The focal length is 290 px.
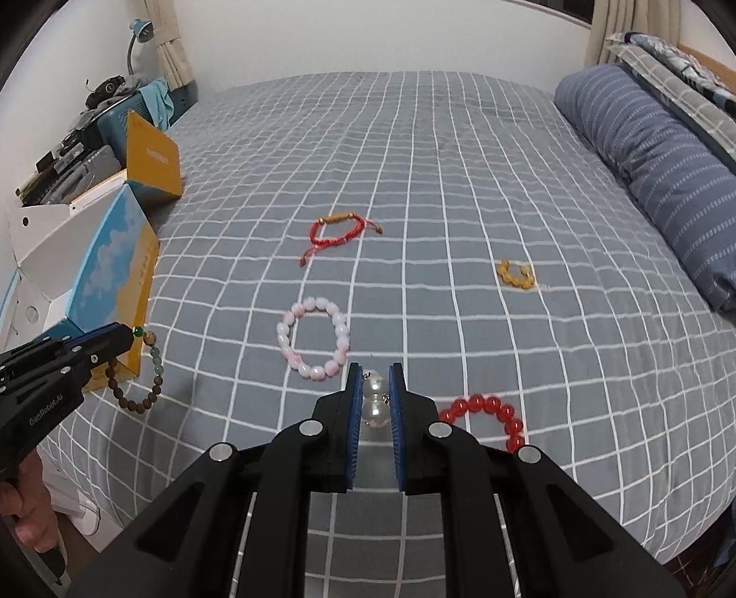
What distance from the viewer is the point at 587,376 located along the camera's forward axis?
0.204 metres

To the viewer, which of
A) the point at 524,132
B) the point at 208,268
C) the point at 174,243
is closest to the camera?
the point at 208,268

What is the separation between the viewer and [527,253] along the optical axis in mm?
299

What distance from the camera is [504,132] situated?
576mm

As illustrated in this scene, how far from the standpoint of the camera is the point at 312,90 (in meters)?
0.771

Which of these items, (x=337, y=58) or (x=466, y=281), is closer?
(x=466, y=281)

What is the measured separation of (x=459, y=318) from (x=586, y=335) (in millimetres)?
139

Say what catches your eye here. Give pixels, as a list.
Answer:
- red bead bracelet (495,408)

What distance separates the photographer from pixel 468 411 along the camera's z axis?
0.204m

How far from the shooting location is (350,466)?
2.62 inches

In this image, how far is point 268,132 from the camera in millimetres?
627

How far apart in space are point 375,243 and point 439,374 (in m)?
0.166

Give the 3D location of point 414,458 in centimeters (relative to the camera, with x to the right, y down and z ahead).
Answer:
(1.2, 4.2, 6.7)

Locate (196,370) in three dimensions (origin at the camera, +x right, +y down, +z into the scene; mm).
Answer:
(-165, 68, 236)

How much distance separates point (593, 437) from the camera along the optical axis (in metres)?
0.170

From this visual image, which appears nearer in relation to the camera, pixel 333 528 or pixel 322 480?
pixel 322 480

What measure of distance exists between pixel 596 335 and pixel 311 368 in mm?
280

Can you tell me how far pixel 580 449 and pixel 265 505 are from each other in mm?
244
